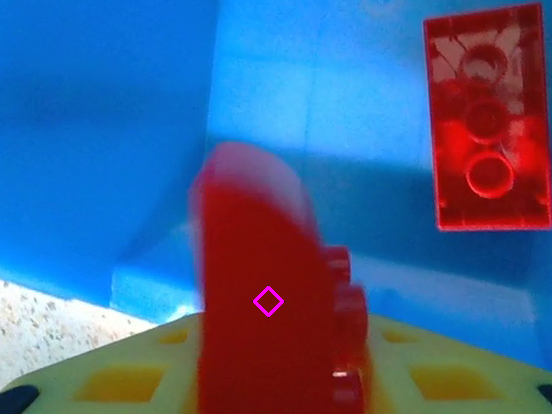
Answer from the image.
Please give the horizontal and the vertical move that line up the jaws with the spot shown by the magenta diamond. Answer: Left by 0.1 in and up by 1.0 in
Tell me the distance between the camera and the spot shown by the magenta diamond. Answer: Around 2.6 in
